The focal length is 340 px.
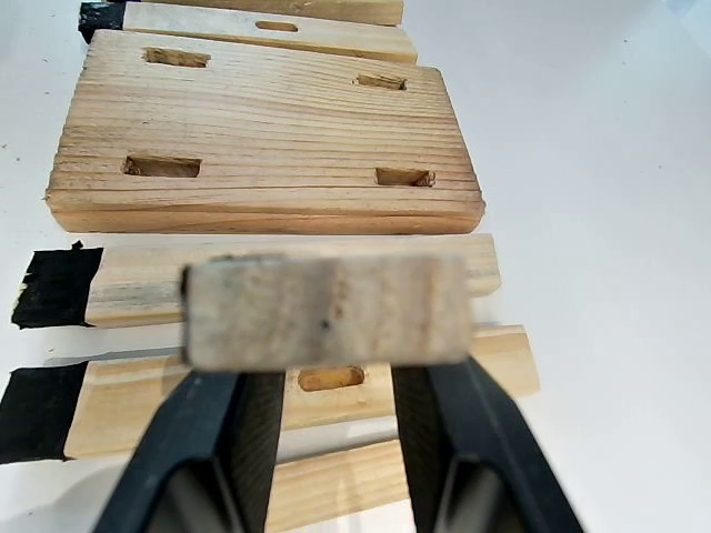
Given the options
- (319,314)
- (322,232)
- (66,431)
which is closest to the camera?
(319,314)

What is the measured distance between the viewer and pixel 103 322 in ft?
0.434

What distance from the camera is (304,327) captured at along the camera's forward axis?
0.200ft

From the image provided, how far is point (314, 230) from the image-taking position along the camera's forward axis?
0.169 meters

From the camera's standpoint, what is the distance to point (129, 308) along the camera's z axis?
132 millimetres

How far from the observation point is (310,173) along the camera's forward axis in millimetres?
164

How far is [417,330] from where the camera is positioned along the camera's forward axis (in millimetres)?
61

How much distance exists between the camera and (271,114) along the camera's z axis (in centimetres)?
17.3

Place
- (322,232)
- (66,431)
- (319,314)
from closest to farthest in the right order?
(319,314) < (66,431) < (322,232)

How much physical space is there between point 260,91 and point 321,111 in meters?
0.033

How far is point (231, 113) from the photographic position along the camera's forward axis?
168 millimetres

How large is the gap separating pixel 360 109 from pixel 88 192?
0.138 meters

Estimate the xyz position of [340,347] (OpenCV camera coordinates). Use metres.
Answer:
(-0.002, 0.011, 0.062)

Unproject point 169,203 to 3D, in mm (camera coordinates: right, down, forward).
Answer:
(-77, -35, 145)

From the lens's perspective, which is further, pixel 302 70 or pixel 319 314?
pixel 302 70

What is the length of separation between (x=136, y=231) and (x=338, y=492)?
144mm

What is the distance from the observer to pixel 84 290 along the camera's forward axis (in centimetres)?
13.4

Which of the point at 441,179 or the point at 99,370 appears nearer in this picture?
the point at 99,370

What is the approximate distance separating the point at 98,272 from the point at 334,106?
0.141m

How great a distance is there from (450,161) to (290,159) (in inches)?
3.49

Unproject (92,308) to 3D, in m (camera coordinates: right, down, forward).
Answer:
(-0.099, 0.009, 0.130)

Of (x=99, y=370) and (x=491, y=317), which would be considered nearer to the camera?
(x=99, y=370)
